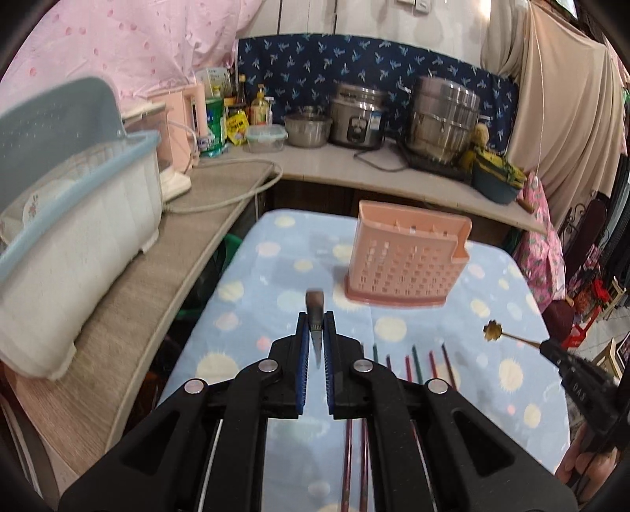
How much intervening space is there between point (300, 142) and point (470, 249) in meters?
0.686

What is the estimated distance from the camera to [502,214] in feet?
2.160

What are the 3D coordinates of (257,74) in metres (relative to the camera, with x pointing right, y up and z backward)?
(-0.293, 0.912, -0.943)

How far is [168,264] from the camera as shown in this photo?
326 mm

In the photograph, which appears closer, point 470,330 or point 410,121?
point 470,330

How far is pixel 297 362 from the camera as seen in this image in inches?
3.31

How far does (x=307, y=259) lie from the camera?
1.488ft

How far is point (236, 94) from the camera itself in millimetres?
944

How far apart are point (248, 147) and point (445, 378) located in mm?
917

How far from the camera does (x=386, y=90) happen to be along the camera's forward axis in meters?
0.925

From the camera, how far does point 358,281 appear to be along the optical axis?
363mm

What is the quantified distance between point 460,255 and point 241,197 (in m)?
0.427

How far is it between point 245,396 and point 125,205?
0.318m

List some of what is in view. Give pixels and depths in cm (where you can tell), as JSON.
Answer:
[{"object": "brown chopstick", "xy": [314, 305]}, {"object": "white dish rack", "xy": [75, 221]}, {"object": "wooden counter", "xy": [130, 299], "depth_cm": 26.5}]

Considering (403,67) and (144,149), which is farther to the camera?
(403,67)

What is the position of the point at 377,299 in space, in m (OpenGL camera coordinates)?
(0.100, -0.070, -0.379)

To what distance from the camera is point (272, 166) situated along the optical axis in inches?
24.70

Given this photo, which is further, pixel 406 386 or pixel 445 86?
pixel 445 86
